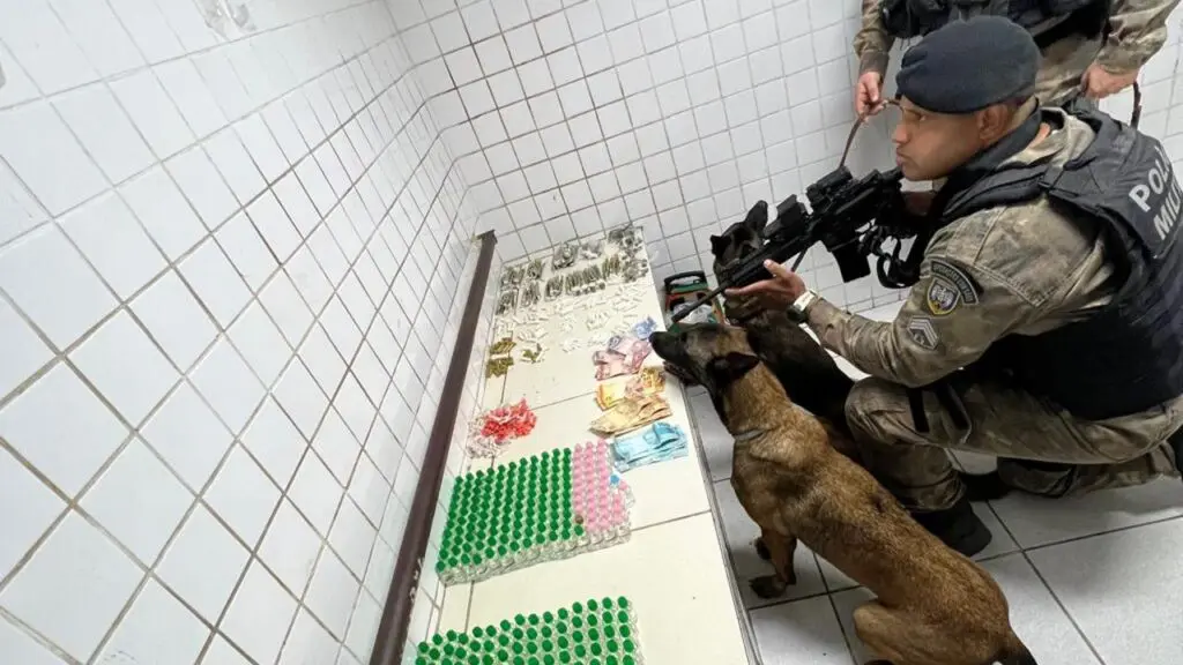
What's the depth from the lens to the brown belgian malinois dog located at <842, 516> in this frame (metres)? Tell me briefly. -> 1.35 m.
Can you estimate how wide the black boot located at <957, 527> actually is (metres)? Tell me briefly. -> I'd put it at 0.13 m.
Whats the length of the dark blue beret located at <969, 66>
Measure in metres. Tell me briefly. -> 0.26 m, roughly.
